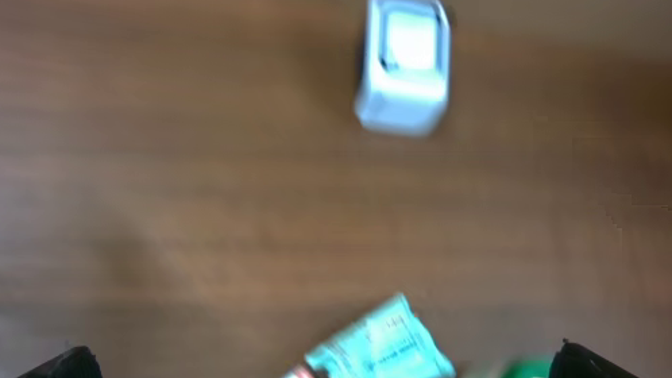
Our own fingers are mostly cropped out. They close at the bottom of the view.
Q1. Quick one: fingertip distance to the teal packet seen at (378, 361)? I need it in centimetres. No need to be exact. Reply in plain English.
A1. Distance from the fingertips to the teal packet seen at (378, 361): 30 cm.

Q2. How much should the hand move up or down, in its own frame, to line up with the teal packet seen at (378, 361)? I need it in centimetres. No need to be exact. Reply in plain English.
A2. For the arm to point straight at the teal packet seen at (378, 361), its up/down shift in the tool frame is 21 cm down.

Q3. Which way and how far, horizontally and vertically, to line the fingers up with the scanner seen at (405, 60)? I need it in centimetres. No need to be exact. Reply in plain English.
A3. The in-plane displacement between the gripper axis and the scanner seen at (405, 60) amounts to 8 cm right and 2 cm up.

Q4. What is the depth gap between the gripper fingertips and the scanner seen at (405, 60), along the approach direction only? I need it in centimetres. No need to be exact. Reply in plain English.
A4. In the gripper's forward direction, the gap from the tips to the scanner seen at (405, 60) measures 41 cm.

